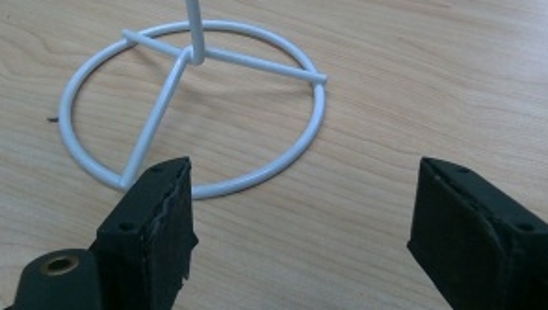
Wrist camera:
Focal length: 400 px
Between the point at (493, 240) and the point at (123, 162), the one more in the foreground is the point at (493, 240).
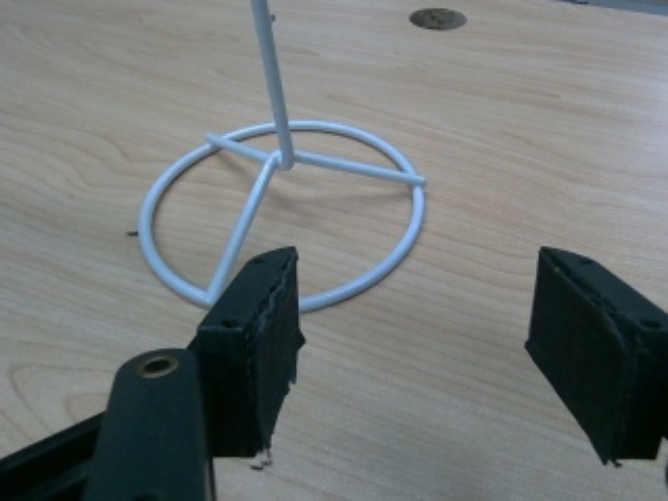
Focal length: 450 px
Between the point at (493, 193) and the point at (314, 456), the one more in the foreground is the point at (314, 456).
